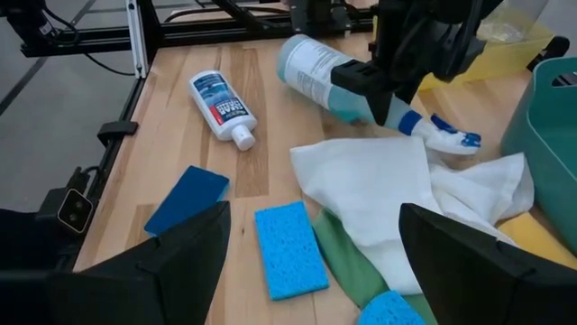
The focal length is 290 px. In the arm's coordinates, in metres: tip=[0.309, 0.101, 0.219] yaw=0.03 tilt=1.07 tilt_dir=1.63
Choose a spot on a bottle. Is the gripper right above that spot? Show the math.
Bottle: at (352, 106)
Going straight down, the gripper lands: below the picture
Error right in the picture ~ 0.069 m
Error up in the picture ~ 0.268 m
Picture right, in the arm's axes = (cos(yaw), sin(yaw)) = (cos(0.03), sin(0.03)) = (1.000, 0.030)
Picture up, in the arm's axes = (-sin(yaw), cos(yaw)) = (-0.030, 1.000)
Move = error right * picture right + error up * picture up = 0.069 * (1.000, 0.030) + 0.268 * (-0.030, 1.000) = (0.061, 0.270) m
Goal = tip + move = (0.309, 0.101) + (0.061, 0.270) = (0.370, 0.371) m
Distance to move = sqrt(0.061**2 + 0.270**2) = 0.277 m
Lined up (within 0.02 m)? 0.277 >= 0.02, so no
